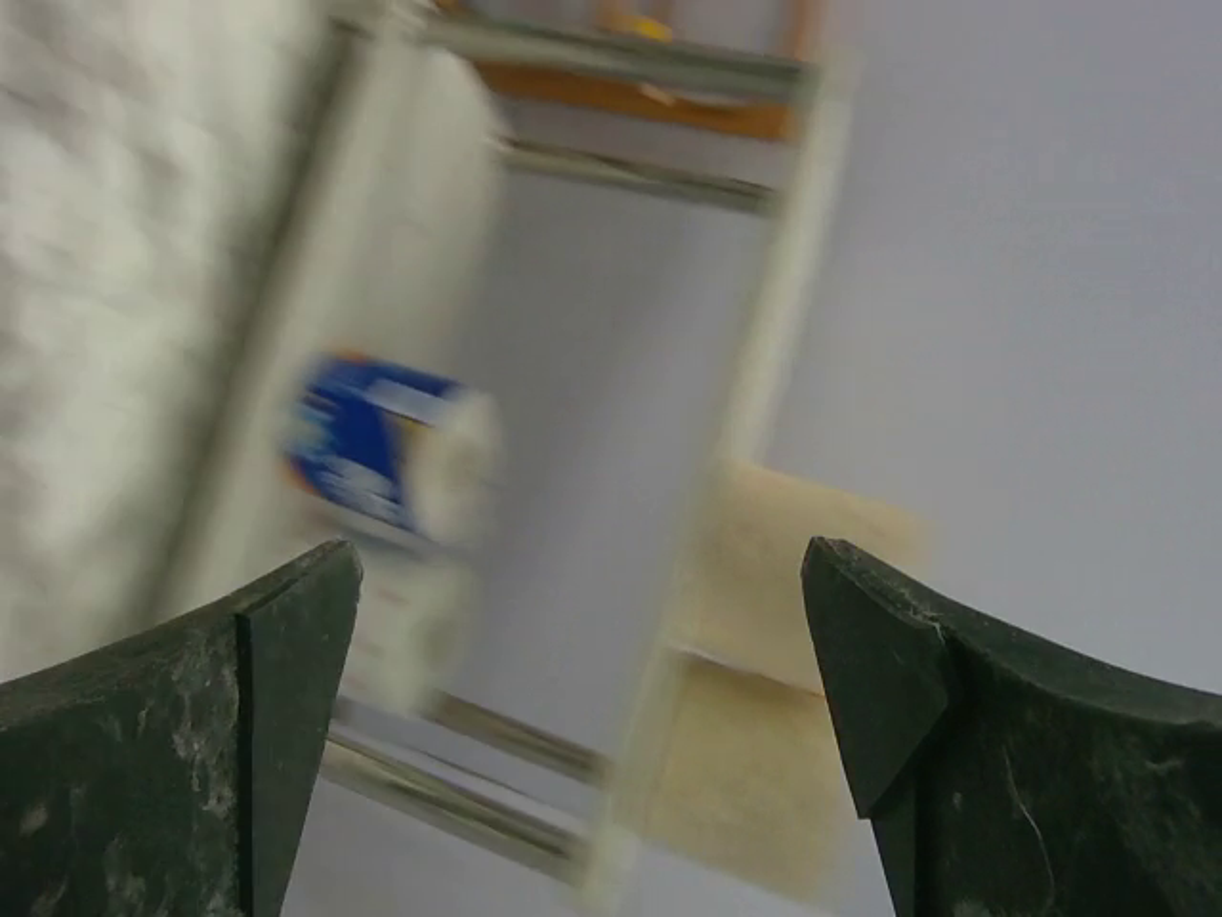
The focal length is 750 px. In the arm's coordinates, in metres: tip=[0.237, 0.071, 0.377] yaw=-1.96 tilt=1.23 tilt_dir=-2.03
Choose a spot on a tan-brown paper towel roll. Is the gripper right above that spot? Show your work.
Tan-brown paper towel roll: at (739, 593)
Going straight down, the gripper lands: left of the picture
Offset right in the picture ≈ 0.120 m
Offset up in the picture ≈ -0.225 m
Picture right, in the arm's axes = (cos(yaw), sin(yaw)) = (cos(-1.96), sin(-1.96)) = (-0.379, -0.925)
Picture up, in the arm's axes = (-sin(yaw), cos(yaw)) = (0.925, -0.379)
Move = offset right * picture right + offset up * picture up = 0.120 * (-0.379, -0.925) + (-0.225) * (0.925, -0.379) = (-0.254, -0.026) m
Target = tip + move = (0.237, 0.071) + (-0.254, -0.026) = (-0.017, 0.045) m
Distance to move = sqrt((-0.254)^2 + (-0.026)^2) = 0.255 m
Lined up (within 0.02 m)? 0.255 >= 0.02, so no
